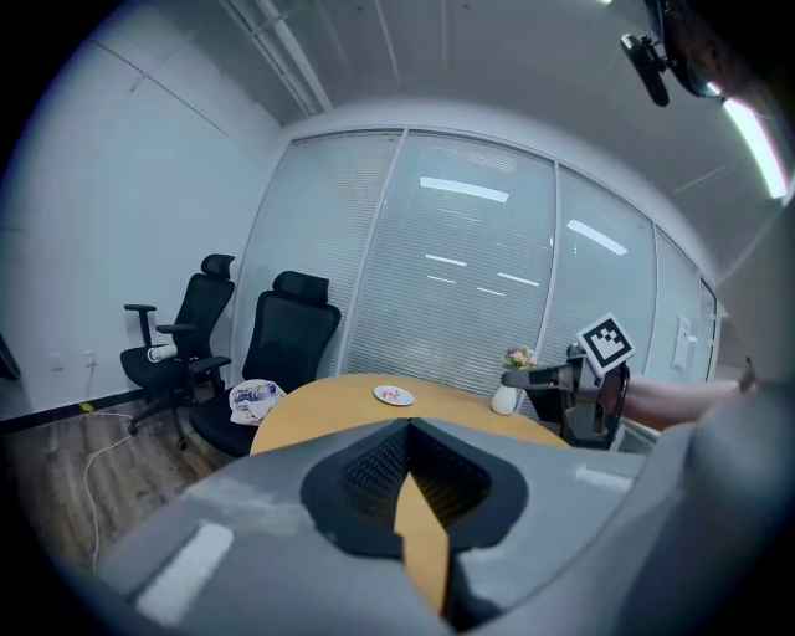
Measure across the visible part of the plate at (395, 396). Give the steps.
Actual size ~ 15.1 cm
Opposite edges: (374, 390), (412, 400)
Size in pixels = sqrt((412 - 374)**2 + (400 - 390)**2) = 39 px
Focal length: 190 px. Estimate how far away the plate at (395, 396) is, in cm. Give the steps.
Distance from the camera = focal length * actual size / size in pixels = 190 * 15.1 / 39 = 73.6 cm
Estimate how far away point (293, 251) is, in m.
1.17
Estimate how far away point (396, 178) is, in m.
1.04
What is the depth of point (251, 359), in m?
0.91
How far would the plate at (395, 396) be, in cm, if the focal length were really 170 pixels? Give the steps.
Distance from the camera = focal length * actual size / size in pixels = 170 * 15.1 / 39 = 65.8 cm
